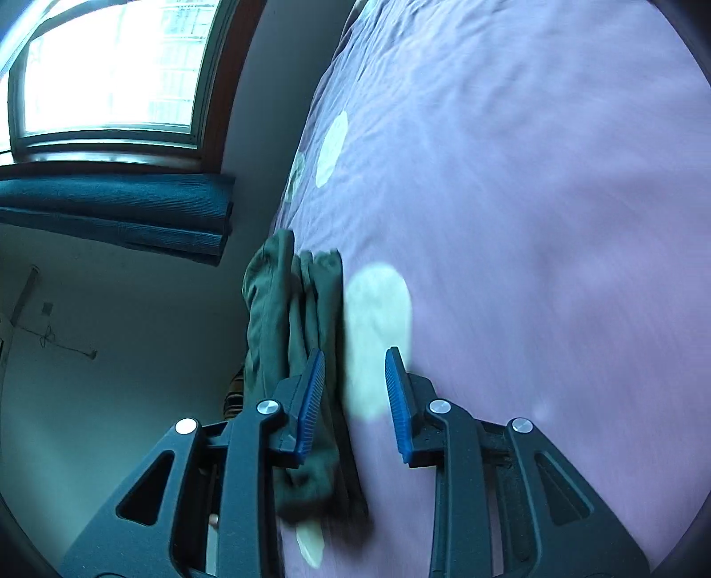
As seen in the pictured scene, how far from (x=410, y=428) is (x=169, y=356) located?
1.45 meters

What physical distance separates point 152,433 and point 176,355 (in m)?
0.44

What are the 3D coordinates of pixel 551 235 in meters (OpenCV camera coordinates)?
(0.054, -0.015, 0.064)

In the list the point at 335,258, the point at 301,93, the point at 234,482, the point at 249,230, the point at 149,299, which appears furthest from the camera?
the point at 149,299

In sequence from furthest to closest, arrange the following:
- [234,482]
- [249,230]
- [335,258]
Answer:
[249,230]
[335,258]
[234,482]

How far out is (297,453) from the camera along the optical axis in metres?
0.06

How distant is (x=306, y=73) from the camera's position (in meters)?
0.48

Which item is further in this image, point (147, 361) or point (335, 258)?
point (147, 361)

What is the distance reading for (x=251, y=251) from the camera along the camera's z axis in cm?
94.2

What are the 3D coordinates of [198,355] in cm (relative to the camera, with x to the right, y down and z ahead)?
(-83.5, 34.3, 117.7)

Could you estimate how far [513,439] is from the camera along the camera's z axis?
58 millimetres

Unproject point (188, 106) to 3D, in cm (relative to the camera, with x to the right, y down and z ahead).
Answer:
(-53.2, -55.3, 56.0)

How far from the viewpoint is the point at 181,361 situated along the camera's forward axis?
111.2 cm

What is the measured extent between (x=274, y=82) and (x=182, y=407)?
135.1 centimetres

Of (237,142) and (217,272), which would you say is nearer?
(237,142)

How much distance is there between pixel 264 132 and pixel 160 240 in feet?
1.38

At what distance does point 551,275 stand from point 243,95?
28.97 inches

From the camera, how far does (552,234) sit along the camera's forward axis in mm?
63

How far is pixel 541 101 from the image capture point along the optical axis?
62 mm

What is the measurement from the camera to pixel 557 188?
0.200ft

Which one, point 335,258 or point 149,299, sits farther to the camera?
point 149,299

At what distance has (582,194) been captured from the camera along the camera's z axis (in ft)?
0.17
